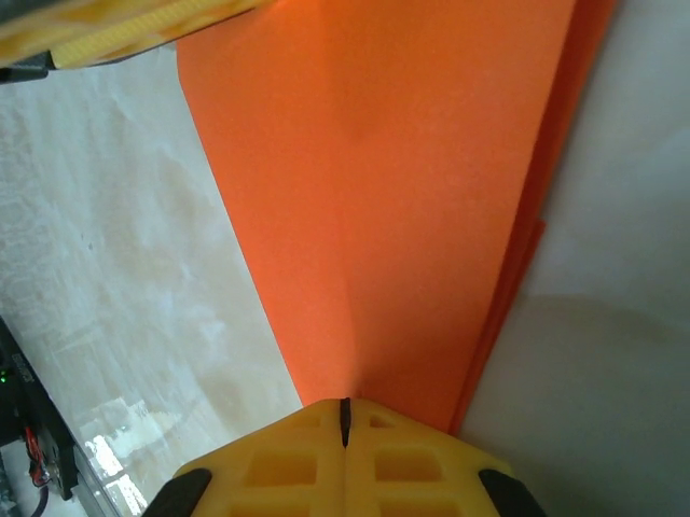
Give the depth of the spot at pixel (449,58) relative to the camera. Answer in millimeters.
62 mm
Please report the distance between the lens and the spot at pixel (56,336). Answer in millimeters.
271 mm
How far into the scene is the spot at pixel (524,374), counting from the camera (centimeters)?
7 cm
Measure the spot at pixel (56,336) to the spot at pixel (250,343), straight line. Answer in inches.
9 in
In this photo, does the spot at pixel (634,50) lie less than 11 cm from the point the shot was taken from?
Yep
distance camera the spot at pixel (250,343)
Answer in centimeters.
12 cm
